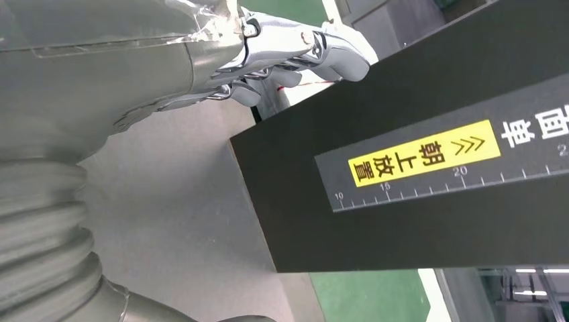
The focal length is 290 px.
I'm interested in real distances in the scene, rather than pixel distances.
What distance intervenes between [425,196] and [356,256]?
6.8cm

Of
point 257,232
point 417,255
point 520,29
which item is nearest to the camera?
point 520,29

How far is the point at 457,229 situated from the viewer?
16.1cm

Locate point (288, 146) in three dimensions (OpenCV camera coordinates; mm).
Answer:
(3, -9, 223)

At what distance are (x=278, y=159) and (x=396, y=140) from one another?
0.094 meters

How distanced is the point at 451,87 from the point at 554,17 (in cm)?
4.4

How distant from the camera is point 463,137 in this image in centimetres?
14.9

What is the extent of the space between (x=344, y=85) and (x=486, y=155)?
0.288 ft

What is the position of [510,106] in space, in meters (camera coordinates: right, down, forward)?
(0.106, -0.025, 0.135)

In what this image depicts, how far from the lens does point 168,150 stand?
8.50 inches

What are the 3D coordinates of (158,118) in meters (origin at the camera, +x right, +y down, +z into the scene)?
(-0.095, -0.030, 0.217)

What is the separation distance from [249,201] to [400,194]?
0.441ft

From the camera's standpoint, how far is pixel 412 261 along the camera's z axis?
18.2 centimetres

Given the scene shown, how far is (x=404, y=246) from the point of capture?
182mm

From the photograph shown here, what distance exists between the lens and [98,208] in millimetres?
172

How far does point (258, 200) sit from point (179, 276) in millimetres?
88

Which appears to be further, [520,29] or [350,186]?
[350,186]

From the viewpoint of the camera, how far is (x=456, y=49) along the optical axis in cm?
14.3

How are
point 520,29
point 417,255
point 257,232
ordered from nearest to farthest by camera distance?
point 520,29
point 417,255
point 257,232

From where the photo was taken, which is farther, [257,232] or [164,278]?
[257,232]

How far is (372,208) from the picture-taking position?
0.624ft

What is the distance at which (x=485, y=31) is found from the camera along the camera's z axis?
5.30 inches

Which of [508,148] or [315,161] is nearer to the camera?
[508,148]
